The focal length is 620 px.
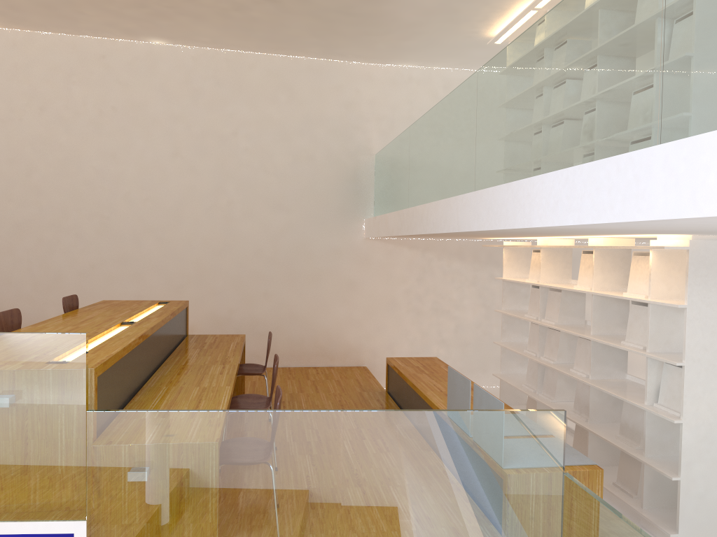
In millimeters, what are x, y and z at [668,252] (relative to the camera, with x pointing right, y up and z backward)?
(1916, 97, -3840)

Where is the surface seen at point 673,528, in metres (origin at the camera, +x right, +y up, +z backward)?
(1.83, -1.52, -3.61)

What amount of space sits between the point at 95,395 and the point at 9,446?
366mm

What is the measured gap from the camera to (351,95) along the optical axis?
24.1 ft

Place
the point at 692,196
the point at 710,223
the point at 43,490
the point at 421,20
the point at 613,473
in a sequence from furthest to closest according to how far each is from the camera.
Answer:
the point at 421,20 → the point at 613,473 → the point at 43,490 → the point at 710,223 → the point at 692,196

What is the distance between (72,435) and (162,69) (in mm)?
5464

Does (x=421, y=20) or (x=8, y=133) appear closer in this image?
(x=421, y=20)

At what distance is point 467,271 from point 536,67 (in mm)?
4811

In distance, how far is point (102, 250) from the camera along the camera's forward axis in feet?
23.0

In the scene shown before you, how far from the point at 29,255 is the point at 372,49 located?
4.43 metres

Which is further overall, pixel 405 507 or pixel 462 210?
pixel 462 210

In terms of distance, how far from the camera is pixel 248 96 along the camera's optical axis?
716 centimetres

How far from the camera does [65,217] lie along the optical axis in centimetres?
693

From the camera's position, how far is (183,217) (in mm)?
7111

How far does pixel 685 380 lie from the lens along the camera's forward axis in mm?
3514

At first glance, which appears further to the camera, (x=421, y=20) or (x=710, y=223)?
(x=421, y=20)

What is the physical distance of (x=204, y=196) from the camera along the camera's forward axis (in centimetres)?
714

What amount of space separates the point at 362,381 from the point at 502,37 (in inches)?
149

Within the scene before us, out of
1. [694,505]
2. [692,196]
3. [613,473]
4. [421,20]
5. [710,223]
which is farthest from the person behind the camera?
[421,20]

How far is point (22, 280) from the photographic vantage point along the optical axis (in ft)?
22.6

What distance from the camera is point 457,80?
24.6 ft

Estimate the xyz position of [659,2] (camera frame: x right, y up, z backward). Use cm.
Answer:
(98, 86, -201)

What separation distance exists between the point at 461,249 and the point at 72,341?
5665 millimetres
